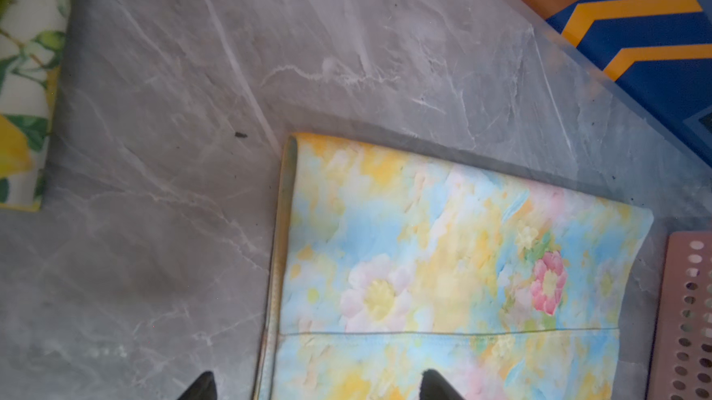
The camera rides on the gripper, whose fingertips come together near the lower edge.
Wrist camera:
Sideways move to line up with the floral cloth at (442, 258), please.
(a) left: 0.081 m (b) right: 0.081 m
b
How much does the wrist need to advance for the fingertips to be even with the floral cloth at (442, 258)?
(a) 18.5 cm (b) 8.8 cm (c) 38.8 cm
b
